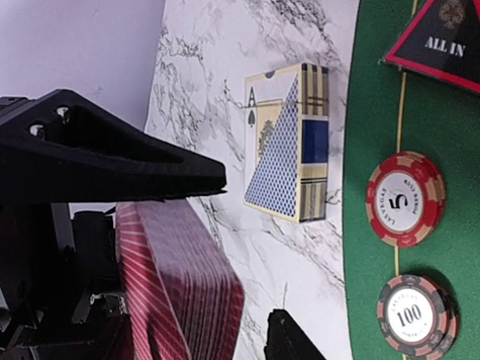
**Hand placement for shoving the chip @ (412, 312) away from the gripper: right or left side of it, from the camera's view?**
Left

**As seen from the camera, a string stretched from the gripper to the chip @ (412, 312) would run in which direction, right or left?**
Right

